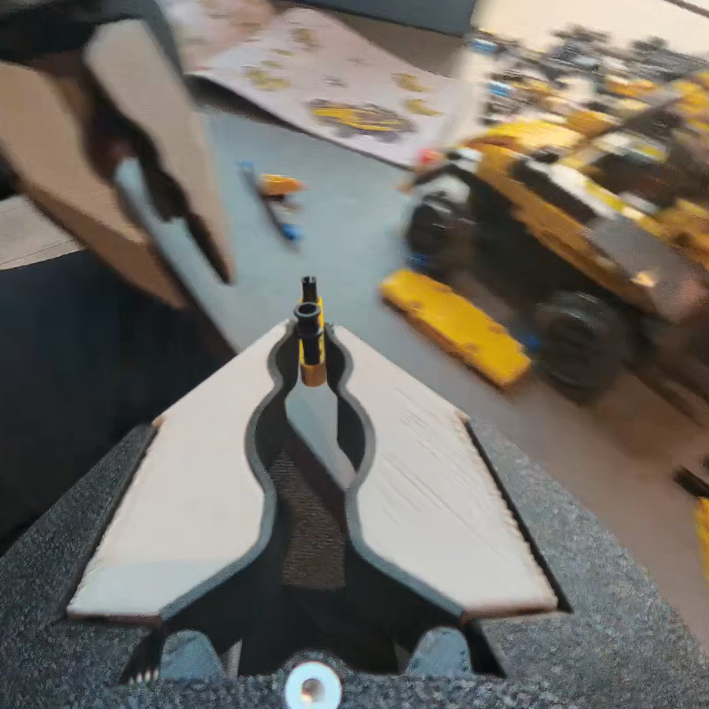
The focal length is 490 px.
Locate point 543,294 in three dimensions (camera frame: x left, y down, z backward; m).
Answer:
(-0.083, -0.025, -0.227)

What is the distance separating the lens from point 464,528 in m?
0.075

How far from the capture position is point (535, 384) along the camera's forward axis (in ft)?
0.703

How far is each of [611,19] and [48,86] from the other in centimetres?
52.6

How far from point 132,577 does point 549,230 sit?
0.684ft

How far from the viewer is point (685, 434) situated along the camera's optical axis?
20.8cm

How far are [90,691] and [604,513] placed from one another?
0.178m

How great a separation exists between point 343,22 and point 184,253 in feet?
1.011

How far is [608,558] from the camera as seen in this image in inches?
2.85

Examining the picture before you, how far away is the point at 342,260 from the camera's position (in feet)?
0.819

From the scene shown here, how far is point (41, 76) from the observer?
16.2 cm

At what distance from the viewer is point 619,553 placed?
0.073m

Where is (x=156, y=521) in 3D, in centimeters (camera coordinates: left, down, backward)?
(3.1, 2.6, -7.2)

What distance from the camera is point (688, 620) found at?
0.162 metres

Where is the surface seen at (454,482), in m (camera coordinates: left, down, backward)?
(-0.016, 0.022, -0.083)

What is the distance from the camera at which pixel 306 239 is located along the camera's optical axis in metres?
0.256
